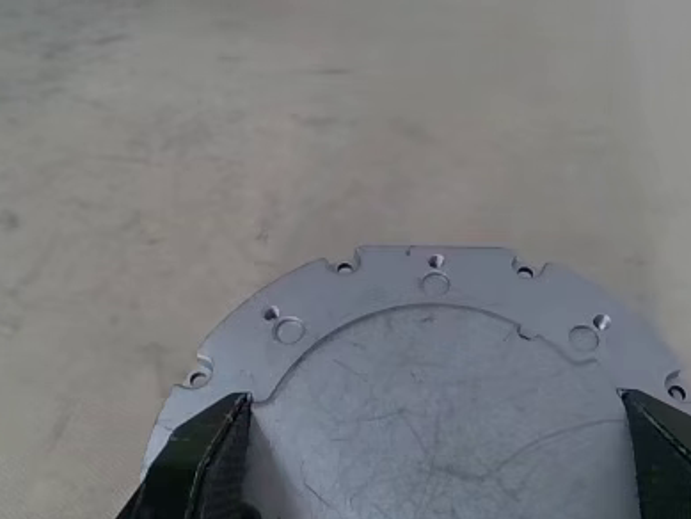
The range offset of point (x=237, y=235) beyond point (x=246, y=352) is 0.073 meters.
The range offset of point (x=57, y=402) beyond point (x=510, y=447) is 0.062 meters.
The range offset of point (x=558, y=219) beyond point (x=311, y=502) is 0.084 meters.
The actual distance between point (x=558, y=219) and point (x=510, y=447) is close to 0.094 meters.
